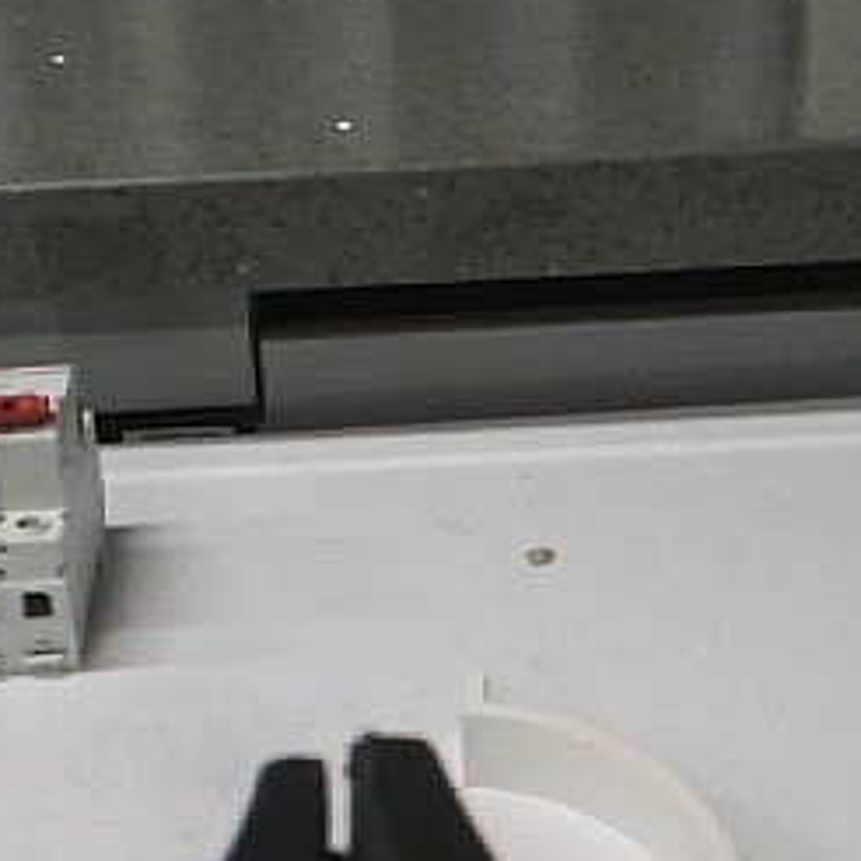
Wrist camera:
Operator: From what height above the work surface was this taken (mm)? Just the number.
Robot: 266
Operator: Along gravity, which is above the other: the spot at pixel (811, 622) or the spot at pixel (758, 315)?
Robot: spot at pixel (758, 315)
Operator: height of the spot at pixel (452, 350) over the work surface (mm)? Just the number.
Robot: 27
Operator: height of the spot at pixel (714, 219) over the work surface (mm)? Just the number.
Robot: 71
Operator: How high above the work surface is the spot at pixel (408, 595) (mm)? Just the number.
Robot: 0
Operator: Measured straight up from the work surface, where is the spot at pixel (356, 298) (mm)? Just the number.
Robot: 45
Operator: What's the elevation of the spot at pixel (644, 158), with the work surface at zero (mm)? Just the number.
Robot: 93
